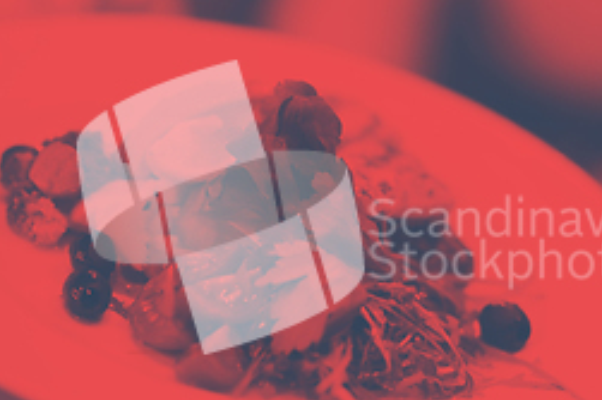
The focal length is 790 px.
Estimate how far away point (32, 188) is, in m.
0.27
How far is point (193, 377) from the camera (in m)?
0.23
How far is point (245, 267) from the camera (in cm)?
24.4
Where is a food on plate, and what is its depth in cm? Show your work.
Location: (327, 346)
Edges: (5, 192), (562, 389)
Size in the image = √((562 - 5)² + (389 - 192)²) = 591 px
Actual size ≈ 19.6 cm
Depth = focal length × actual size / size in the image = 790 × 19.6 / 591 = 26.2 cm
